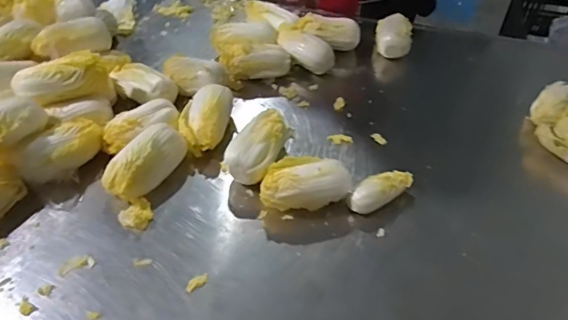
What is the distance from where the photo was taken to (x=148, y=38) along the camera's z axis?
43.02 inches

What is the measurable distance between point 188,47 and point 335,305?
737mm

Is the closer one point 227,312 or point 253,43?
point 227,312

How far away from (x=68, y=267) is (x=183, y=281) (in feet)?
0.539

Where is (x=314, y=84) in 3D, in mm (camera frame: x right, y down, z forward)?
(64, -157, 980)

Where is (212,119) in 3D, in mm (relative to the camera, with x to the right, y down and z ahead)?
(-122, -68, 814)

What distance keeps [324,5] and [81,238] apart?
0.808 metres

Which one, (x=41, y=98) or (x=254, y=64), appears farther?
(x=254, y=64)

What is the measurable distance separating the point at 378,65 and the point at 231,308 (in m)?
0.659

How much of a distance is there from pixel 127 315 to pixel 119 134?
313 mm

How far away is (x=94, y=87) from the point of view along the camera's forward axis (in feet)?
2.795

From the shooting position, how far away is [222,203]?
76.1 centimetres

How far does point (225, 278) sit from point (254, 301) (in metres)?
0.055

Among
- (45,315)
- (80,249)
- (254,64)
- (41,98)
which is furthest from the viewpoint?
(254,64)

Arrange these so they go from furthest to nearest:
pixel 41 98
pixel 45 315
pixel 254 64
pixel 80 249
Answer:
pixel 254 64
pixel 41 98
pixel 80 249
pixel 45 315

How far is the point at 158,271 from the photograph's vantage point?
68.1 cm

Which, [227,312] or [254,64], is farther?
[254,64]

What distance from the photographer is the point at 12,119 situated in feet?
2.425

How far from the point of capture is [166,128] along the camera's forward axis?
2.602ft

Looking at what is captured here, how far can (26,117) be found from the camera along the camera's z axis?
765 mm

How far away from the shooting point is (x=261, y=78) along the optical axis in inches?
38.94

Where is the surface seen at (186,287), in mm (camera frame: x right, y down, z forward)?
(-136, 179, 656)

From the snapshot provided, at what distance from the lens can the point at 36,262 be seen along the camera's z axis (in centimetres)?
69.0
